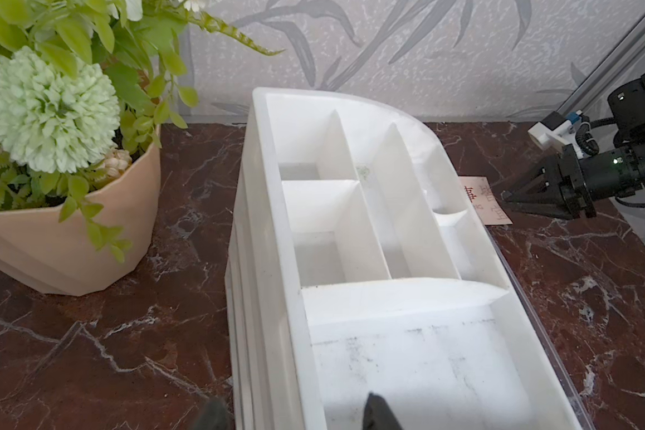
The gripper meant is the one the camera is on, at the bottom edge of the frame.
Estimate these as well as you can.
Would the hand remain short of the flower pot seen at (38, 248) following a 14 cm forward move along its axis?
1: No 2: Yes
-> 2
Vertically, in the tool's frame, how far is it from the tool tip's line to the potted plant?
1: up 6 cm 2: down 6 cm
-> 1
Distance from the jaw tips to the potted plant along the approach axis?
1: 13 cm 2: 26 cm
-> 1
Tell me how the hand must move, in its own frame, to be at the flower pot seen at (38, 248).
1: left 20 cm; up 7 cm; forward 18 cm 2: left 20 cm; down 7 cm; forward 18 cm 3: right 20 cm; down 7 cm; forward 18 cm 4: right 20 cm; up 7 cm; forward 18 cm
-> 2
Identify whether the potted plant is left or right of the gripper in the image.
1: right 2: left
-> 2
